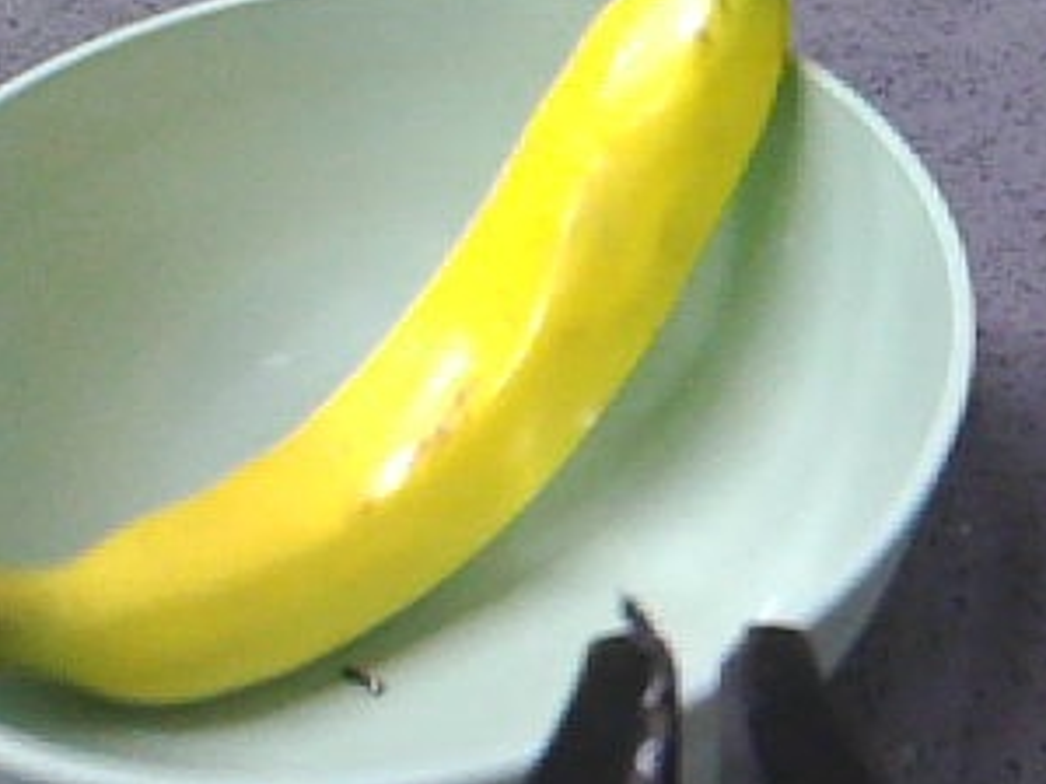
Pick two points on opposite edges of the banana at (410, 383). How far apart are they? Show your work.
Actual size ≈ 17.0 cm
Endpoints: (56, 681), (785, 69)
Size in pixels = sqrt((785 - 56)^2 + (681 - 69)^2) = 952 px
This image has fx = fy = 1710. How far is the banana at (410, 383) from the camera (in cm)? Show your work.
Distance from the camera = focal length * actual size / size in pixels = 1710 * 17.0 / 952 = 30.5 cm
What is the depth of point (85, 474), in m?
0.335
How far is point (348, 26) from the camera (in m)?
0.356
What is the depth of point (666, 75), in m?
0.314
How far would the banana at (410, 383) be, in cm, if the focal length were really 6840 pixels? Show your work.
Distance from the camera = focal length * actual size / size in pixels = 6840 * 17.0 / 952 = 122.1 cm
